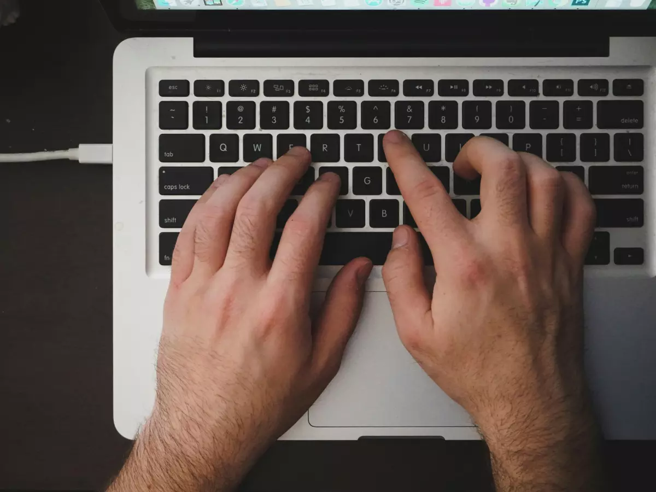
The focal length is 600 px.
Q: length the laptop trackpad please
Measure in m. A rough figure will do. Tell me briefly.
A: around 0.11 m
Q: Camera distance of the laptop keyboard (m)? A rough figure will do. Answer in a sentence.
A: That's 0.34 m.
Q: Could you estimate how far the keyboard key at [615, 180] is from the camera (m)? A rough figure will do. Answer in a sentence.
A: It's about 0.34 m away.
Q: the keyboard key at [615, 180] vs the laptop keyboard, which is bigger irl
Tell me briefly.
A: The laptop keyboard, in real size.
